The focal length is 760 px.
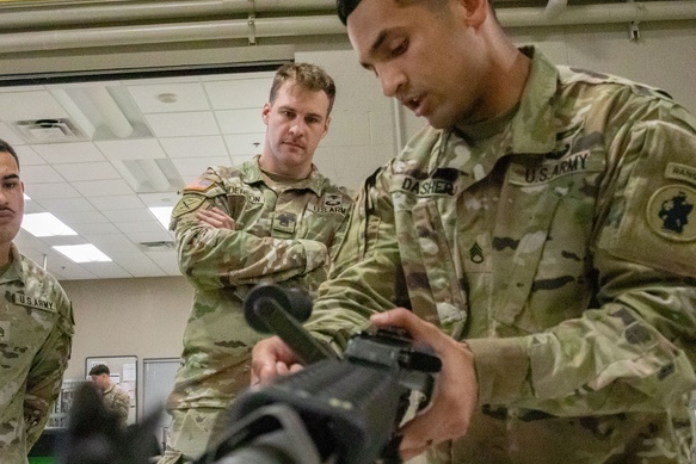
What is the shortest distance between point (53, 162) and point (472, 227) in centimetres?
634

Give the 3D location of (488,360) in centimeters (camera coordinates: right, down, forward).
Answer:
(15, 13, 81)

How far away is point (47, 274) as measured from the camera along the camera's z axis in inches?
92.3

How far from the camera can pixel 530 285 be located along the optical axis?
1.07 meters

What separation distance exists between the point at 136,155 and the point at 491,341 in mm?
6315

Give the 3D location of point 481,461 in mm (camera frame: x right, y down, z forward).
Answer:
(180, 312, 1052)

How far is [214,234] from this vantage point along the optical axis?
86.3 inches

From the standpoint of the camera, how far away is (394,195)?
4.05 feet

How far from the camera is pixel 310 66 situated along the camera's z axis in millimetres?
2422

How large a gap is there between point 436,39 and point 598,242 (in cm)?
36

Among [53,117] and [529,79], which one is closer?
[529,79]

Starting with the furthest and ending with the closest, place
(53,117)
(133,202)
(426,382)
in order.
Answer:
(133,202), (53,117), (426,382)

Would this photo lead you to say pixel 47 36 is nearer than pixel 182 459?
No

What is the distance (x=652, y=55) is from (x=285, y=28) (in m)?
1.69

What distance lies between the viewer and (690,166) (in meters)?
0.95

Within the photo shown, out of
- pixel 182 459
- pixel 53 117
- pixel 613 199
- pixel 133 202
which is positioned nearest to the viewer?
pixel 613 199

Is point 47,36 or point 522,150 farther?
point 47,36

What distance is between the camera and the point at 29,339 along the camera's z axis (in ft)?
7.00

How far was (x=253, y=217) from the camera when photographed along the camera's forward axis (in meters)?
2.36

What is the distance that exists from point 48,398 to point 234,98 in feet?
11.5

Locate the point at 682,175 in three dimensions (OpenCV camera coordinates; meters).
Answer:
(0.40, -0.07, 0.95)

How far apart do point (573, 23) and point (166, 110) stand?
3179mm

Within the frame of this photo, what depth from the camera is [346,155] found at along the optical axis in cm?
342
